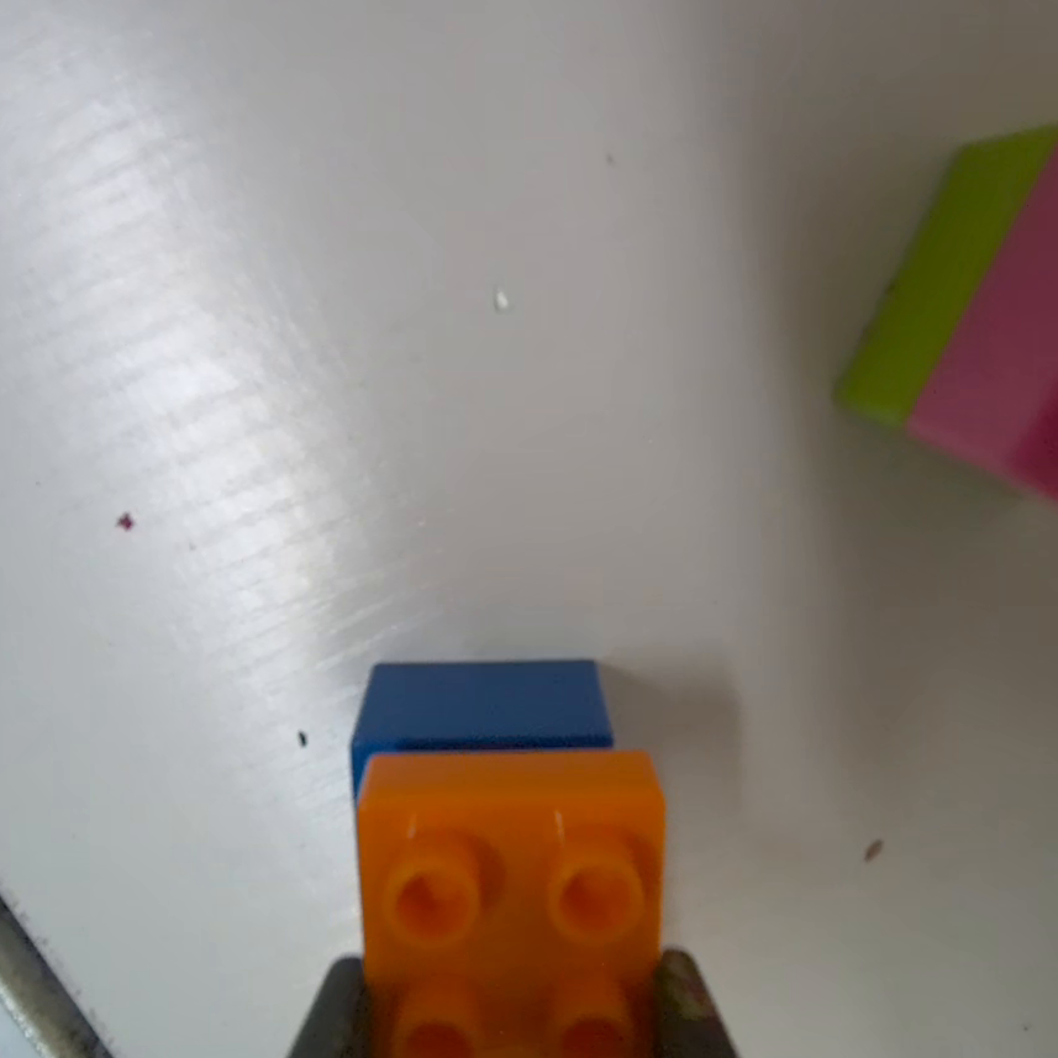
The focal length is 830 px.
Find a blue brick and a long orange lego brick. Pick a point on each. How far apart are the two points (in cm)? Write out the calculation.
Blue brick: at (482, 699), depth: about 11.1 cm
Long orange lego brick: at (510, 905), depth: about 8.5 cm
Difference across the image: about 1.6 cm
Depth difference = 11.1 - 8.5 = 2.6 cm
Straight-line distance = sqrt(difference across the image^2 + depth difference^2) = sqrt(1.6^2 + 2.6^2) = 3.1 cm
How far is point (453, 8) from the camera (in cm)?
9.7
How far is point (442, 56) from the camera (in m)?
0.10
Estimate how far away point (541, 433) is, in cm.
11.2
